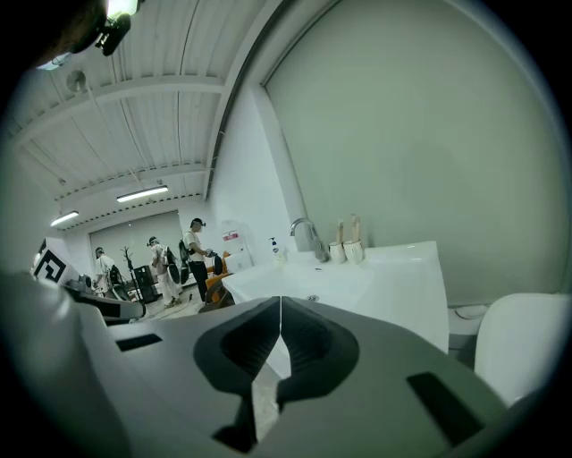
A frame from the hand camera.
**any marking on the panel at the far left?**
Yes, it has a black diamond-shaped logo with a white mark inside on a white background.

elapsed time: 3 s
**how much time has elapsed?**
3 s have elapsed.

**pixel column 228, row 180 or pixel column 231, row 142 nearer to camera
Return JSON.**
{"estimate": "pixel column 231, row 142"}

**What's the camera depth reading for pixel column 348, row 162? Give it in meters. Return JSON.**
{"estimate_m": 0.67}

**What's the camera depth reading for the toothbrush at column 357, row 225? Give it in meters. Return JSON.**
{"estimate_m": 0.56}

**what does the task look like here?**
The gripper is in front of a bathroom-style sink, possibly to handle or tidy the items on it, but the exact task isn't clear.

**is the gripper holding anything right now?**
no, nothing visible

